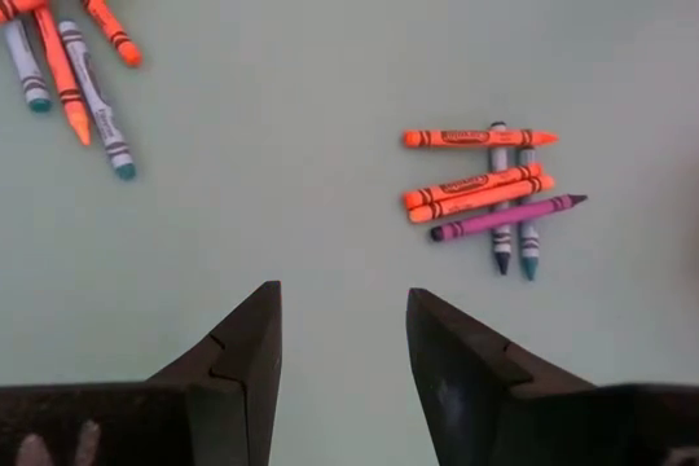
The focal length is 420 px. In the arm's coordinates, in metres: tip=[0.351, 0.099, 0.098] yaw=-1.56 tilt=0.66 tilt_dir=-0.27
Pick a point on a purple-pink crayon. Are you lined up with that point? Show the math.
Purple-pink crayon: pixel (486, 221)
Spot straight below the gripper: (286, 327)
Offset right in the image ≈ 0.108 m
Offset up in the image ≈ 0.057 m
Image right, in the arm's axes = (cos(yaw), sin(yaw)) = (cos(-1.56), sin(-1.56)) = (0.011, -1.000)
Image up, in the arm's axes = (-sin(yaw), cos(yaw)) = (1.000, 0.011)
Move = offset right · image right + offset up · image up = 0.108 · (0.011, -1.000) + 0.057 · (1.000, 0.011) = (0.058, -0.107) m
New position = tip + move = (0.351, 0.099) + (0.058, -0.107) = (0.409, -0.008) m
Distance to move = √(0.058² + (-0.107)²) = 0.122 m
Lined up (within 0.02 m)? 0.122 ≥ 0.02, so no
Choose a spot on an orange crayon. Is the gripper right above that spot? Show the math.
Orange crayon: pixel (436, 193)
Spot straight below the gripper: (286, 327)
Offset right in the image ≈ 0.081 m
Offset up in the image ≈ 0.072 m
Image right, in the arm's axes = (cos(yaw), sin(yaw)) = (cos(-1.56), sin(-1.56)) = (0.011, -1.000)
Image up, in the arm's axes = (-sin(yaw), cos(yaw)) = (1.000, 0.011)
Move = offset right · image right + offset up · image up = 0.081 · (0.011, -1.000) + 0.072 · (1.000, 0.011) = (0.073, -0.080) m
New position = tip + move = (0.351, 0.099) + (0.073, -0.080) = (0.424, 0.019) m
Distance to move = √(0.073² + (-0.080)²) = 0.108 m
Lined up (within 0.02 m)? 0.108 ≥ 0.02, so no
